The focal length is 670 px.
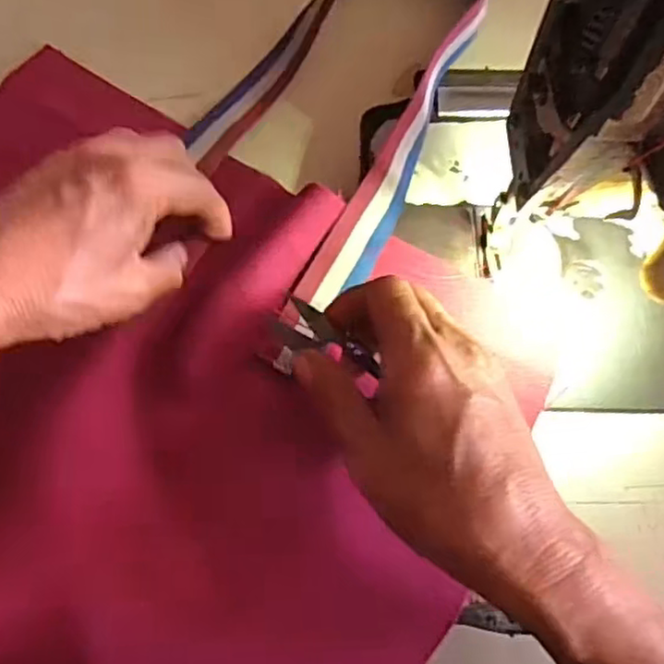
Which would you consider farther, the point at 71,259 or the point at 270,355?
the point at 270,355

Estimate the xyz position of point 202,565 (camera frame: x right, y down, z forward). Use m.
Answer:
(-0.059, 0.106, 0.300)

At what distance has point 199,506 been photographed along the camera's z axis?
0.304 metres

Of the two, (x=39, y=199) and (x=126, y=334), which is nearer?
(x=39, y=199)

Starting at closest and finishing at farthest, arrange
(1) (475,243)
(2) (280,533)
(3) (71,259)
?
(3) (71,259) → (2) (280,533) → (1) (475,243)

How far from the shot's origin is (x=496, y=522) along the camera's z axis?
0.225 m

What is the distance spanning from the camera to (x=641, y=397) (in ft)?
1.117

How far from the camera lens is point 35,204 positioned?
0.804 feet

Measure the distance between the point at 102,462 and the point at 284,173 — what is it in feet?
0.609

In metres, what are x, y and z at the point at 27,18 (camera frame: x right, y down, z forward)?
(-0.182, -0.188, 0.396)

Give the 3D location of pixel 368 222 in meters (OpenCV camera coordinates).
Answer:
(0.019, -0.058, 0.351)

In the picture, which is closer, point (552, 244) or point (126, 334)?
point (126, 334)

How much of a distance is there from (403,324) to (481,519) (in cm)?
7.7

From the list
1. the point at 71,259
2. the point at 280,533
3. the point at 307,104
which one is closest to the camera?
the point at 71,259

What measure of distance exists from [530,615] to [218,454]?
0.153m

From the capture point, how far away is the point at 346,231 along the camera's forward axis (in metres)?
0.348

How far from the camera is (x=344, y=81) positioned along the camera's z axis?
40.8cm

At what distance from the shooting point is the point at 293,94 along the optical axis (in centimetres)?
40.4

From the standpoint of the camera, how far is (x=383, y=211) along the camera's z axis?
355 millimetres

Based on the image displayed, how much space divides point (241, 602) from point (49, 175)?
0.663 feet

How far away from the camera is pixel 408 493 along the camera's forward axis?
0.236 m

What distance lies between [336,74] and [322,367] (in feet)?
0.691

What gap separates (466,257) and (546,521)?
0.548 feet
